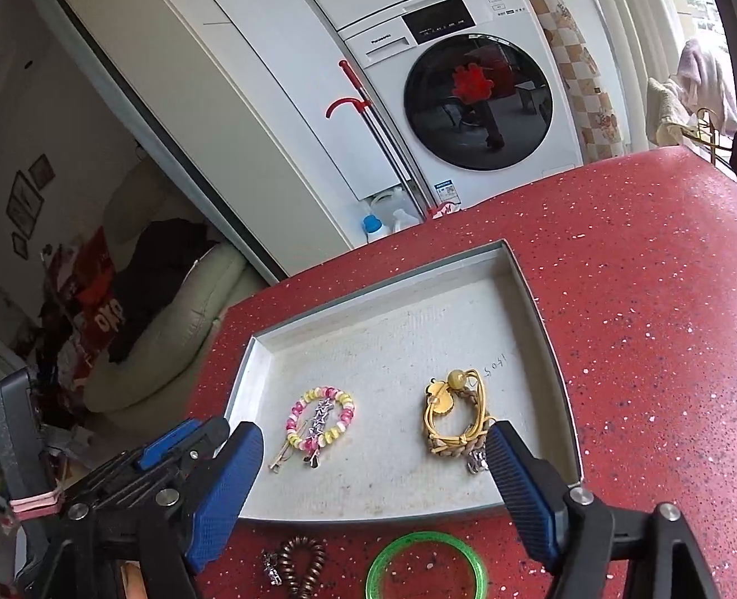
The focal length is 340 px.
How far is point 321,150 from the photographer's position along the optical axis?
1.164 metres

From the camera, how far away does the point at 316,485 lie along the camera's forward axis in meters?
0.239

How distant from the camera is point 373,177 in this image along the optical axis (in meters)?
1.226

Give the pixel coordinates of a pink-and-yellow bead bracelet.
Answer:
[293,419]

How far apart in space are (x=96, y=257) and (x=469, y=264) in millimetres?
2354

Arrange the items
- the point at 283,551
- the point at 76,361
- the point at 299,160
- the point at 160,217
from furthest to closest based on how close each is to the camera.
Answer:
the point at 76,361, the point at 160,217, the point at 299,160, the point at 283,551

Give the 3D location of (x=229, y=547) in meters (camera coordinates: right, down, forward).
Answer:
(-0.128, 0.219, 0.232)

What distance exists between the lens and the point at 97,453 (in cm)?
187.7

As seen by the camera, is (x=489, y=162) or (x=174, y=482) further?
(x=489, y=162)

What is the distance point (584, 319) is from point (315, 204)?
86.3 centimetres

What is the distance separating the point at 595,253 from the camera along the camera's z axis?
0.259 m

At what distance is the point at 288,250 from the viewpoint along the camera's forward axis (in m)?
1.097

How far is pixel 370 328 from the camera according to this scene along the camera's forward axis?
0.336 meters

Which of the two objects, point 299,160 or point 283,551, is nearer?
point 283,551

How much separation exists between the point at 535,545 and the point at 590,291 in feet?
0.772

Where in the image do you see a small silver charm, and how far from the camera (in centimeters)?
(271,565), 19.3 centimeters

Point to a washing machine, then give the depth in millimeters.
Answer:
(478, 101), 946 millimeters

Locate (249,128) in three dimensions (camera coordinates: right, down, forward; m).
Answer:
(-0.318, -0.470, 0.811)

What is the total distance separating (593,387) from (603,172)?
0.939 ft

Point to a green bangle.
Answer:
[371,581]

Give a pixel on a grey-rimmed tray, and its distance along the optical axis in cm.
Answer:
[391, 356], 29.6 cm

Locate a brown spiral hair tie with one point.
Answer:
(304, 565)

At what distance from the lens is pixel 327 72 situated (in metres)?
0.955
